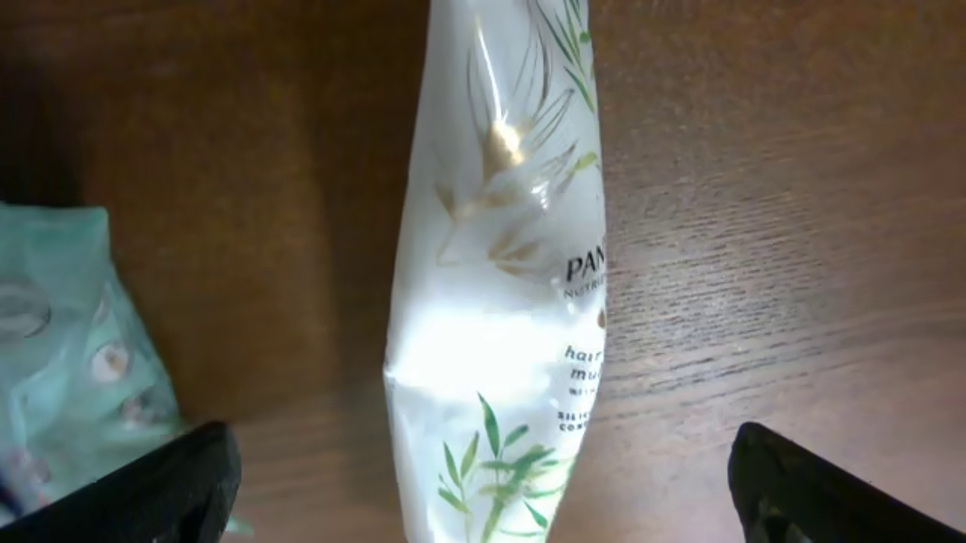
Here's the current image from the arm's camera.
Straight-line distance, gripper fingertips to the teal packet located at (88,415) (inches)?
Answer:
The gap between the jaw tips and the teal packet located at (88,415) is about 4.4 inches.
